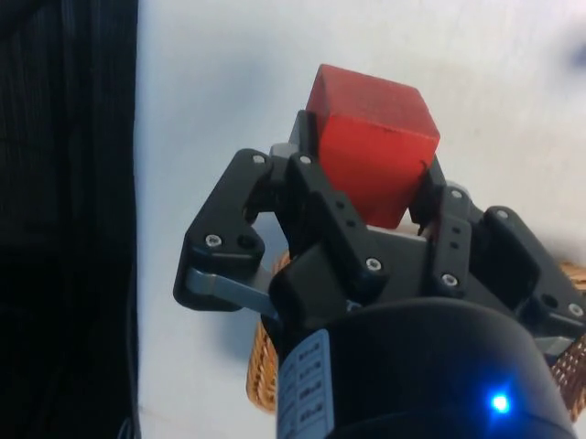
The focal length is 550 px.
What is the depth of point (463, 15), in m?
0.337
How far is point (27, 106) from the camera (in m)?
1.181
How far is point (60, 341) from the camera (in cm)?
136.4
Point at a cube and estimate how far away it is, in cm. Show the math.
Pixel: (371, 152)
Edges: (317, 135), (428, 166)
Size in the image = sqrt((428 - 317)^2 + (166 - 135)^2) = 115 px
True size: about 4.4 cm
Distance from the camera = focal length * true size / size in the image = 550 * 4.4 / 115 = 21.0 cm
